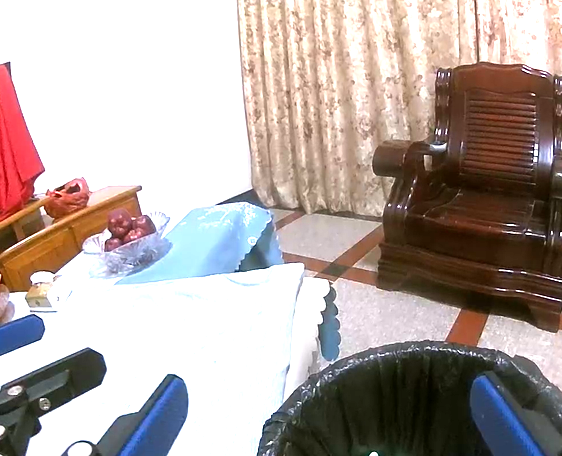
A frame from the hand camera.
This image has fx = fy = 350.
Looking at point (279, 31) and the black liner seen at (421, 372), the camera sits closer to the black liner seen at (421, 372).
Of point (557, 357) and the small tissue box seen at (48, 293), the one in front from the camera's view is the small tissue box seen at (48, 293).
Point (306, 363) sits 49.0 cm from the camera.
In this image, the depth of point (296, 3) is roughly 212.5 cm.
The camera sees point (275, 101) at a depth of 253.6 cm.
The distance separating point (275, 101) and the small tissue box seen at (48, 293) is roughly 217.8 cm.
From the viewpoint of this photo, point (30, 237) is 126.6 cm away.
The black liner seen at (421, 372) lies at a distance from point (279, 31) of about 252.7 cm.
